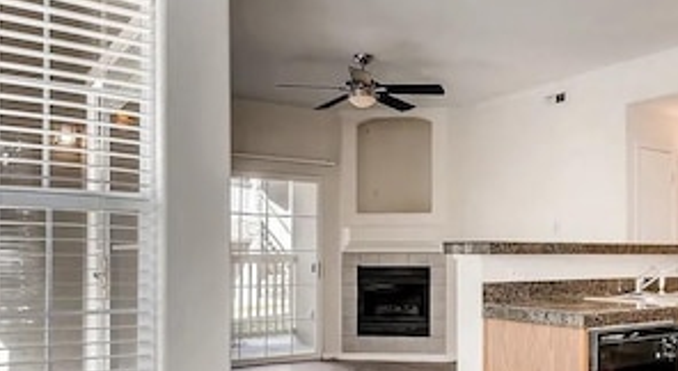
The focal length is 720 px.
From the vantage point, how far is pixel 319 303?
8.30 m

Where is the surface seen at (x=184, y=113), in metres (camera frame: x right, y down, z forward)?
(-0.52, -0.25, 2.62)

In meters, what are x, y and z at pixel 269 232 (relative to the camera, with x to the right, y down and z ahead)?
(-0.74, 0.52, 8.31)

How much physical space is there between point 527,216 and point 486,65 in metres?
1.69

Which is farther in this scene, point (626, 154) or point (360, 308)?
point (360, 308)

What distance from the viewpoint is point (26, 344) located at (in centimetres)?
240

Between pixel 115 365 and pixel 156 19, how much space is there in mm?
1165

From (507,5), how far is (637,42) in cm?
135

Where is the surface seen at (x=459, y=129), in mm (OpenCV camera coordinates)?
(1377, -638, 8058)

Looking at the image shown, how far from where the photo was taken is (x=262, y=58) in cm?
629

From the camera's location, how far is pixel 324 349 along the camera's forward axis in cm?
826

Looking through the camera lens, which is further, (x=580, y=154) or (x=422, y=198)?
(x=422, y=198)

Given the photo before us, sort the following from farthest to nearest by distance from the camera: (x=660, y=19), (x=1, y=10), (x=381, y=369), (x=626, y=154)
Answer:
(x=381, y=369), (x=626, y=154), (x=660, y=19), (x=1, y=10)

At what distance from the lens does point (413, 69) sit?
21.6 feet

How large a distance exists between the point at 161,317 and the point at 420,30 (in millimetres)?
3468

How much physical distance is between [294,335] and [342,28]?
413 centimetres

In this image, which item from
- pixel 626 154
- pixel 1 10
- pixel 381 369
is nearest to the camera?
pixel 1 10

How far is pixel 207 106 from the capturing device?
2.66 meters

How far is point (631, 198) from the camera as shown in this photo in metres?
5.88

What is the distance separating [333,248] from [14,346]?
6052 millimetres

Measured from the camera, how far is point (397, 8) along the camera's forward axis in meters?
4.88

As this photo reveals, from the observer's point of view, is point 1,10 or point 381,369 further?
point 381,369

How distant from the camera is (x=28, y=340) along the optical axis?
7.91 ft
